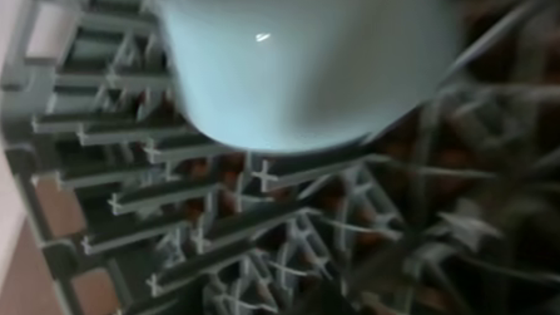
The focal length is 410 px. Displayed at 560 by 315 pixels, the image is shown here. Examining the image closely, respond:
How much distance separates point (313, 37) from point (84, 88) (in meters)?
0.298

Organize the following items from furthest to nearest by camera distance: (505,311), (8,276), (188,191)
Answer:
(8,276) → (188,191) → (505,311)

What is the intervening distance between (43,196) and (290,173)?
238 millimetres

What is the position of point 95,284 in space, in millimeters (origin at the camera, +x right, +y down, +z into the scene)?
(-143, 98, 306)

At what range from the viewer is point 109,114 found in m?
0.369

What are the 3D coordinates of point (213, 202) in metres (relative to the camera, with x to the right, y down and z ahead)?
(-0.049, 0.033, 0.298)

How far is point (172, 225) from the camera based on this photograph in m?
0.313

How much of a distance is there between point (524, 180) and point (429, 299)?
74mm

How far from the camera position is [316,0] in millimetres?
125

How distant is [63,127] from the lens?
35.7cm

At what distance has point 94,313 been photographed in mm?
292

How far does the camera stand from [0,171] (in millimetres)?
475

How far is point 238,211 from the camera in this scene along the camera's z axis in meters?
0.271

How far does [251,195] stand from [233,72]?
13.2cm

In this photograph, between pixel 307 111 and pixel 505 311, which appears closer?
pixel 307 111

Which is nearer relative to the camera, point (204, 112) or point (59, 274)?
point (204, 112)

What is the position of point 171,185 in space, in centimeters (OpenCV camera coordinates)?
(-7.5, 1.9, 27.6)

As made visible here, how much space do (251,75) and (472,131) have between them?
110mm

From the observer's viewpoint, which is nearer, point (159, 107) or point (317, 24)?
point (317, 24)

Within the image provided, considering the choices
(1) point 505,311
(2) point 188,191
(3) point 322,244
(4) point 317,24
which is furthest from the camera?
(2) point 188,191

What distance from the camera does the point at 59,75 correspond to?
0.334m

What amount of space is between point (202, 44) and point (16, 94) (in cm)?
26.7

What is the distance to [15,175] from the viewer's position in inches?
12.47
